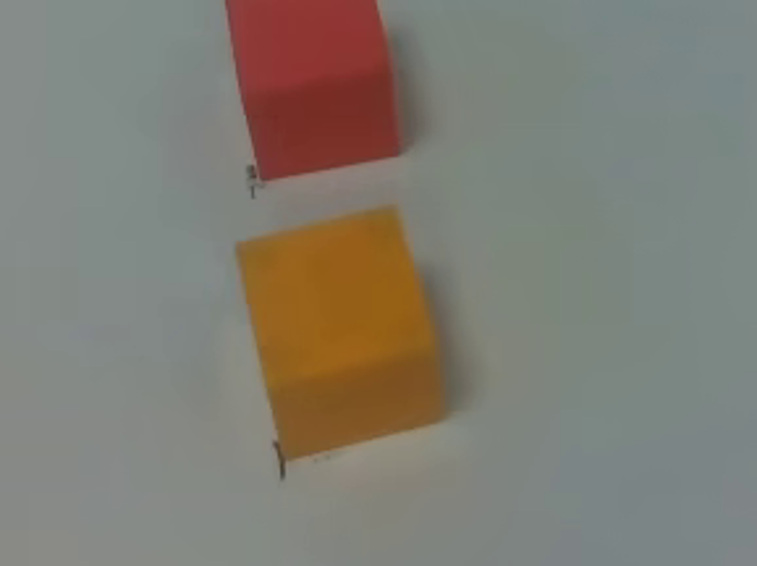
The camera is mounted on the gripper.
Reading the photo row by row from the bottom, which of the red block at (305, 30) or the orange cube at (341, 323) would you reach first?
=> the orange cube
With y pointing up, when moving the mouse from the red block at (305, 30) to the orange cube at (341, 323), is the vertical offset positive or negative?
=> negative
